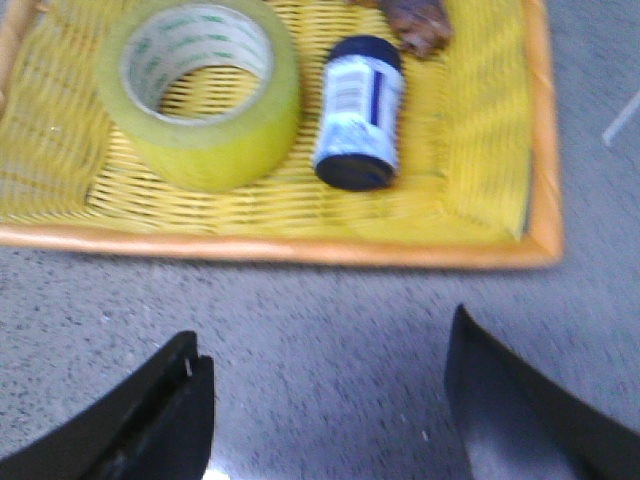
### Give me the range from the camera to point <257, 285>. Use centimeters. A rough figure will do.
~28 centimeters

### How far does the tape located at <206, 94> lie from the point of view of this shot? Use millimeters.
~327 millimeters

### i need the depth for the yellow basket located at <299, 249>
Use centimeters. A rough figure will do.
~22 centimeters

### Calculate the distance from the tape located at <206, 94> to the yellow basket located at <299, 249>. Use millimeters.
~158 millimeters

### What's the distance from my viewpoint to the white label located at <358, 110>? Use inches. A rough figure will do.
~10 inches

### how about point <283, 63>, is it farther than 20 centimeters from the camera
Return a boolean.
True

